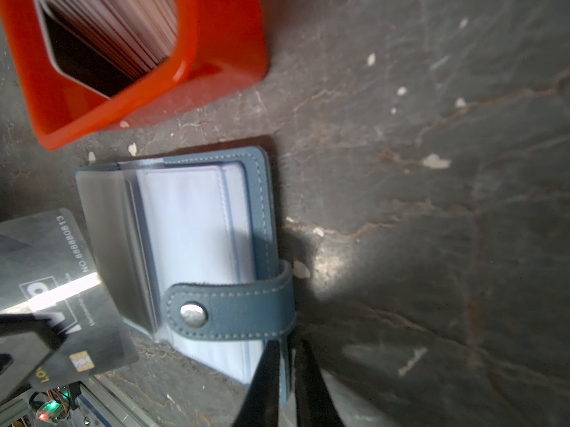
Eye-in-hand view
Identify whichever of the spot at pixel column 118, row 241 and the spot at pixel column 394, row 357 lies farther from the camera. the spot at pixel column 118, row 241
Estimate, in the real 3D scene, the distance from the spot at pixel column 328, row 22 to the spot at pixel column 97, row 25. 7.0 centimetres
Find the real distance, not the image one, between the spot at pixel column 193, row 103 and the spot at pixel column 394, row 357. 11.1 centimetres
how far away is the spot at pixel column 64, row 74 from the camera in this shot 6.9 centimetres
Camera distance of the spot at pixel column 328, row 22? 7.0 centimetres
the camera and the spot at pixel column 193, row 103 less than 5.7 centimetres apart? no
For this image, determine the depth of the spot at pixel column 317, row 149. 7.9 centimetres
